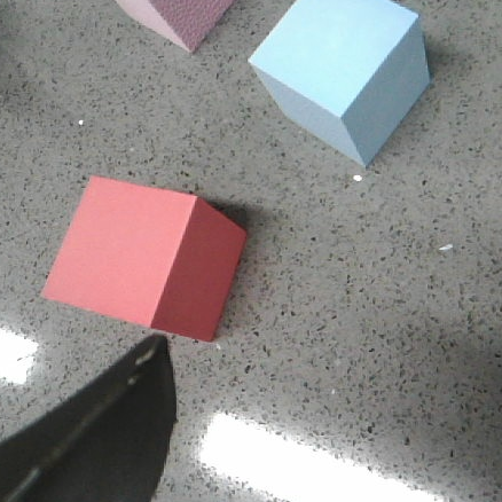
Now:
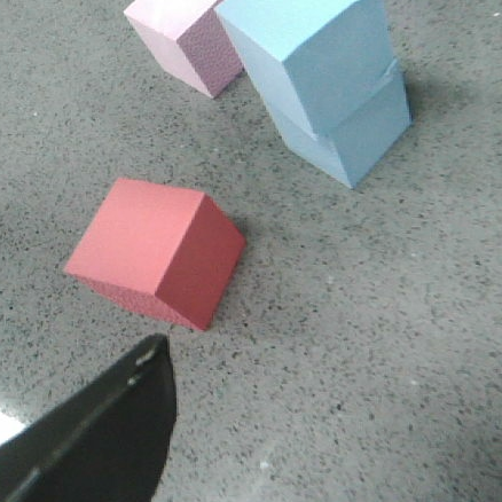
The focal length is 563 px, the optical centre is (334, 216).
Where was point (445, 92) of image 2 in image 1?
[469, 41]
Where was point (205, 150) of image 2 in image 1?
[189, 120]
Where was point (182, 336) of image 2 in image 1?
[186, 347]
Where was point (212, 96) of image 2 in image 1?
[190, 50]
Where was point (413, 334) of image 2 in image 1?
[448, 344]
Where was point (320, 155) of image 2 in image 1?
[328, 132]
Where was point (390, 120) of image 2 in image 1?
[409, 86]
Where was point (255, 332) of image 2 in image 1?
[267, 343]
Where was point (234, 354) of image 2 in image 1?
[247, 368]
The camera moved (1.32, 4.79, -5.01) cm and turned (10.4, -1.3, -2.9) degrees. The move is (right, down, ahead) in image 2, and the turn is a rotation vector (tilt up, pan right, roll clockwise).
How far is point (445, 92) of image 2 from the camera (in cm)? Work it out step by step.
In image 1: (469, 41)
Lens distortion: small
Without the rotation = (469, 41) rotated by (-10.4, 1.3, 2.9) degrees = (483, 155)
Shift in y = 155 - 92 = 63 px
Pixels from centre = 155 - 216 = -61 px
Depth = (focal length * move down - pixels from centre * move ahead) / shift = (563 * 4.79 - (-61) * (-5.01)) / 63 = (2696.77 - 305.61) / 63 = 2391.16 / 63 = 38.0 cm
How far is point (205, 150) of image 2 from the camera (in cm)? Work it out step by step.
In image 1: (189, 120)
Lens distortion: small
Without the rotation = (189, 120) rotated by (-10.4, 1.3, 2.9) degrees = (207, 217)
Shift in y = 217 - 150 = 67 px
Pixels from centre = 217 - 216 = 1 px
Depth = (focal length * move down - pixels from centre * move ahead) / shift = (563 * 4.79 - 1 * (-5.01)) / 67 = (2696.77 - (-5.01)) / 67 = 2701.78 / 67 = 40.3 cm
